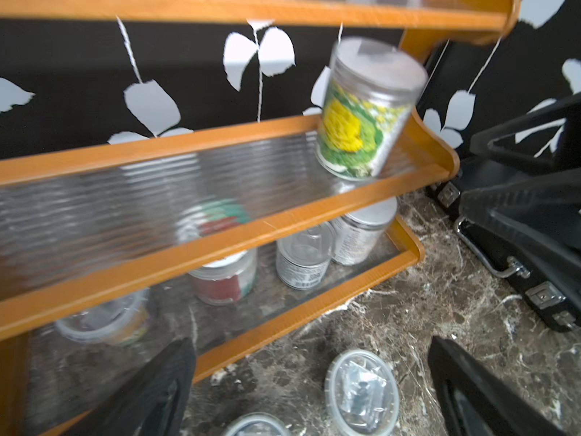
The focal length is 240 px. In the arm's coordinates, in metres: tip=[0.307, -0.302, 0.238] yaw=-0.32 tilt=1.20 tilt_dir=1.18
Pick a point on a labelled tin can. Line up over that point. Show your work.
Labelled tin can: at (360, 226)
Spot straight below the gripper: (276, 407)
Gap right in the image: about 0.076 m
Gap up in the image: about 0.153 m
Image right, in the arm's axes = (cos(yaw), sin(yaw)) = (cos(-0.32), sin(-0.32)) = (0.949, -0.315)
Image up, in the arm's axes = (-sin(yaw), cos(yaw)) = (0.315, 0.949)
Move = gap right * image right + gap up * image up = 0.076 * (0.949, -0.315) + 0.153 * (0.315, 0.949) = (0.120, 0.121) m
New position = tip + move = (0.307, -0.302) + (0.120, 0.121) = (0.427, -0.181) m
Length of the move = sqrt(0.120^2 + 0.121^2) = 0.170 m
Already lined up (within 0.02 m)? 0.170 >= 0.02, so no
